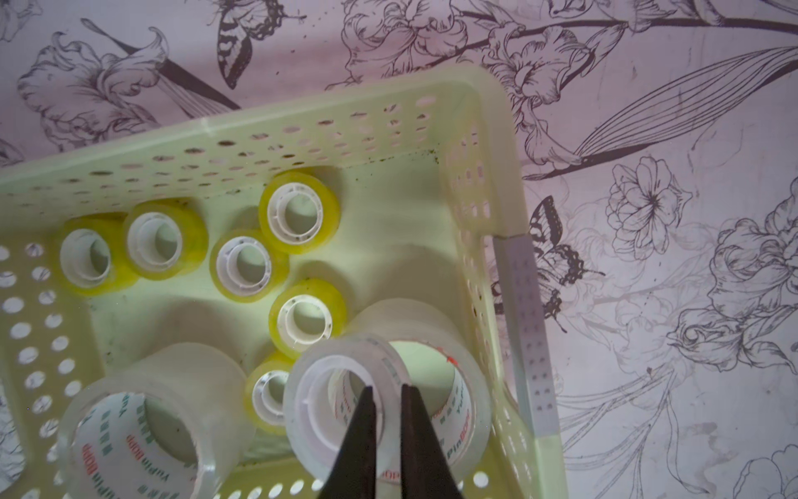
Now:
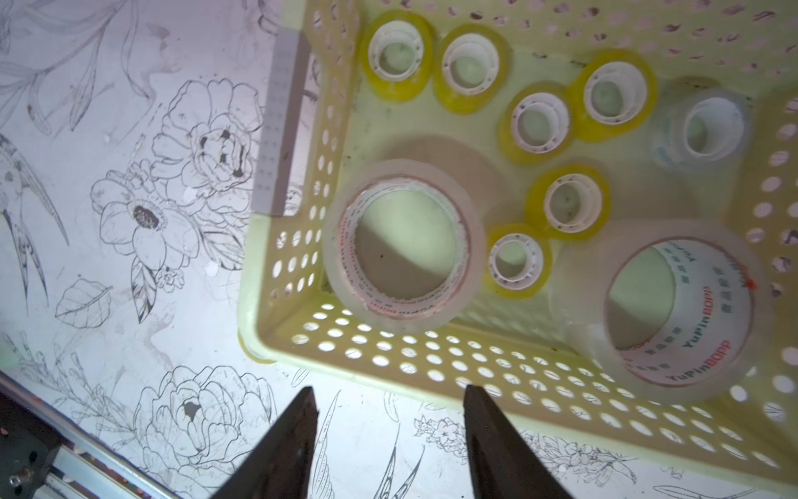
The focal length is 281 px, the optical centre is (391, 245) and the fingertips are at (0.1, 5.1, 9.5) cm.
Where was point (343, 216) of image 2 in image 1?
[73, 451]
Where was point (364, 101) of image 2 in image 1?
[99, 298]
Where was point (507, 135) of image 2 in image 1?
[222, 287]
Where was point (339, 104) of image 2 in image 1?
[56, 329]
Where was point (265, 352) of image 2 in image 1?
out of view
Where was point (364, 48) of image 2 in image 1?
[58, 268]
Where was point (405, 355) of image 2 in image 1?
out of view
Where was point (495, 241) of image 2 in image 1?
[253, 386]
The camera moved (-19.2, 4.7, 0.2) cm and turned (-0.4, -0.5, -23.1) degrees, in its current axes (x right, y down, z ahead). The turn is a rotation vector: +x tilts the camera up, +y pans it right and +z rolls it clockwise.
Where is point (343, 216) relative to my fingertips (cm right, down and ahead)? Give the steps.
In image 1: (73, 451)
Lens distortion: small
Corrected for the turn = (73, 451) rotated by (0.4, 0.5, 23.1) degrees = (26, 307)
Shift in x = 26 - 343 = -317 px
Pixels from centre = 26 - 391 = -365 px
Depth = (focal length × move right - pixels from centre × move ahead) / shift = (281 × (-19.2) - (-365) × 0.2) / (-317) = (-5395.2 - (-73)) / (-317) = -5322.2 / (-317) = 16.8 cm
Right of the camera = (x - centre x) × depth / focal length = (343 - 391) × 16.8 / 281 = -2.9 cm
Down from the camera = (y - centre y) × depth / focal length = (216 - 245) × 16.8 / 281 = -1.7 cm
Offset = (right, down, depth) - fingertips = (-2.9, -1.7, 16.8) - (0.1, 5.1, 9.5) = (-3.0, -6.8, 7.3) cm
Between the fingers? no
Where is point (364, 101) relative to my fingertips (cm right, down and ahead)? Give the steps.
In image 1: (99, 298)
Lens distortion: small
Corrected for the turn = (99, 298) rotated by (0.4, 0.5, 23.1) degrees = (107, 178)
Shift in x = 107 - 364 = -257 px
Pixels from centre = 107 - 391 = -284 px
Depth = (focal length × move right - pixels from centre × move ahead) / shift = (281 × (-19.2) - (-284) × 0.2) / (-257) = (-5395.2 - (-56.8)) / (-257) = -5338.4 / (-257) = 20.8 cm
Right of the camera ≈ -2.0 cm
Down from the camera ≈ -9.9 cm
Offset = (right, down, depth) - fingertips = (-2.0, -9.9, 20.8) - (0.1, 5.1, 9.5) = (-2.1, -15.0, 11.3) cm
Between the fingers? no
